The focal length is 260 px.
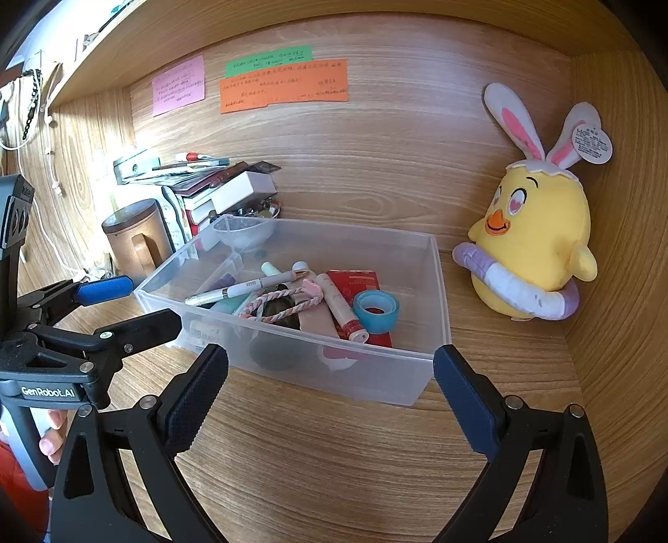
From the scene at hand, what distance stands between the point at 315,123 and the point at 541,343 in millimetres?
403

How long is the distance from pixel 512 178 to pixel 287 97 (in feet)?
1.01

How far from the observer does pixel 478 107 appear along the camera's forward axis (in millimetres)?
235

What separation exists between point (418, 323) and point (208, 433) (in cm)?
22.5

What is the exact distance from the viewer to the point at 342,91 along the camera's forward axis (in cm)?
27.8

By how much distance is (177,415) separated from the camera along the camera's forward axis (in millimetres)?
62

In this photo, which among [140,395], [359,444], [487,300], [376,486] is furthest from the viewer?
[487,300]

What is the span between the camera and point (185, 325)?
192mm

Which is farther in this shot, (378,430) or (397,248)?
(397,248)

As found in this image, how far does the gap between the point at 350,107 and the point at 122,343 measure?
35.0 centimetres

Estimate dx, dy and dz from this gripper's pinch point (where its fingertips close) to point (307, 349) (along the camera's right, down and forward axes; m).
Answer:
(-0.015, 0.010, 0.032)

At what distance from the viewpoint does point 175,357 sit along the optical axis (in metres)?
0.22

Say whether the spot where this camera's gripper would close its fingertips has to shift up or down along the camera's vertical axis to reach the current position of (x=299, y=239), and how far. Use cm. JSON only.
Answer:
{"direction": "up", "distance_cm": 8.1}

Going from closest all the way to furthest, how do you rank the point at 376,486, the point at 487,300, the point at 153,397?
the point at 153,397
the point at 376,486
the point at 487,300

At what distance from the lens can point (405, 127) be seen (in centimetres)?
28.6

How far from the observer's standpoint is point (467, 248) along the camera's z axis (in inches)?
9.42

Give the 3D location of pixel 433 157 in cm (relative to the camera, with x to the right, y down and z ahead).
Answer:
(13.9, -16.0, 29.7)

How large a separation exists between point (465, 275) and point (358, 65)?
12.48 inches

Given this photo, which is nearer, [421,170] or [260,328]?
[260,328]

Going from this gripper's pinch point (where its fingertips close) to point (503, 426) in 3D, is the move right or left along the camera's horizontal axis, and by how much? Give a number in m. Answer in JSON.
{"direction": "right", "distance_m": 0.051}

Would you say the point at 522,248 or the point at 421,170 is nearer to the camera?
the point at 522,248

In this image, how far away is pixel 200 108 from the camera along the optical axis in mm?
332

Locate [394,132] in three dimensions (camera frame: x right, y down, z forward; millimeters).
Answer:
(86, -191, 294)

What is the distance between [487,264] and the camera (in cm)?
20.6

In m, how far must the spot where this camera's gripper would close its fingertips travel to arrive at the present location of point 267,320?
0.08

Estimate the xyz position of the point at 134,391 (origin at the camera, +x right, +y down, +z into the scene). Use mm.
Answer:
(-194, 113, 183)

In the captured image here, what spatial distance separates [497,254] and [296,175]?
0.972 feet
